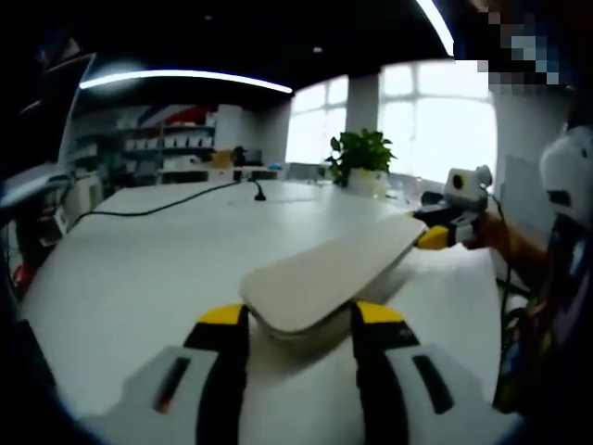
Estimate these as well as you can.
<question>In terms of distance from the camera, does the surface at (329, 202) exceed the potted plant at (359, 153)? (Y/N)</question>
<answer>N</answer>
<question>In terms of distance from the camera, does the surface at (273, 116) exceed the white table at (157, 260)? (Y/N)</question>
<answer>Y</answer>
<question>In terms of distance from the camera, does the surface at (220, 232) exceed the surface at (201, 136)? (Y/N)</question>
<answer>N</answer>
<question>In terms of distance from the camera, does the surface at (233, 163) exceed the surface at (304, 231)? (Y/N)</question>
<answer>Y</answer>
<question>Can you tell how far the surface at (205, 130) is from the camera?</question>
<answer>159.0 inches</answer>
